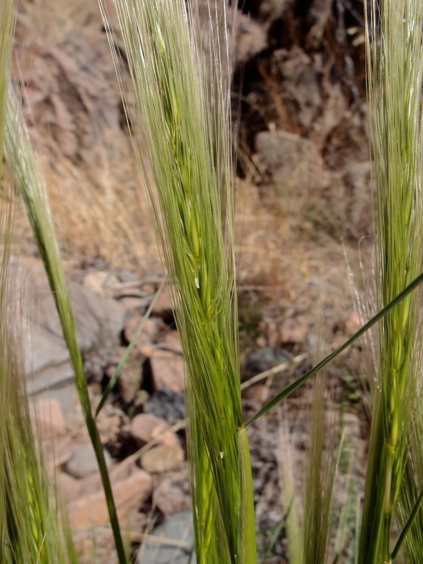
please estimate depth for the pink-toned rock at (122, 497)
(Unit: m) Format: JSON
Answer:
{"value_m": 1.312}
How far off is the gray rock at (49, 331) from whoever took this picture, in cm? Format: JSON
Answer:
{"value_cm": 162.0}
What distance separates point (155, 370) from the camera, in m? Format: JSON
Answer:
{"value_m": 1.562}
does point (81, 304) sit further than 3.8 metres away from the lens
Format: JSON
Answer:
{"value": false}
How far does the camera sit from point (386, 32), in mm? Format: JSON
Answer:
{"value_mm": 699}
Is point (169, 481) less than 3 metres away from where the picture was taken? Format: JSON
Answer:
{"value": true}
